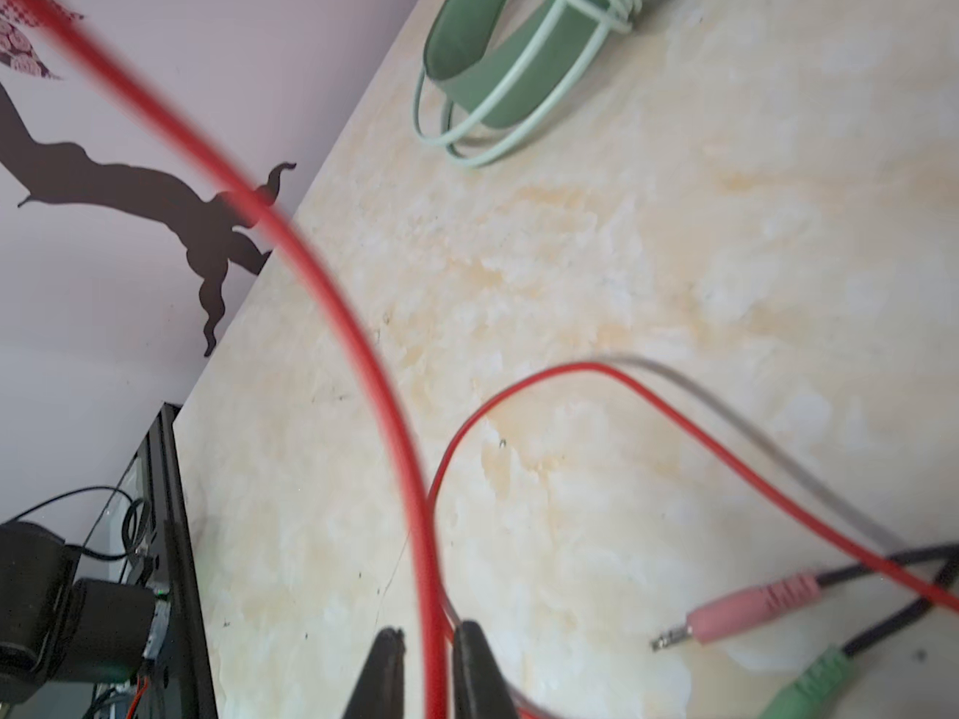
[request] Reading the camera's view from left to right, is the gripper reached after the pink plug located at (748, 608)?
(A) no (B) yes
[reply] (A) no
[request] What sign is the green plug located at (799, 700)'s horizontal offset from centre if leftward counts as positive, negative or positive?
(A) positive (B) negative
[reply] (B) negative
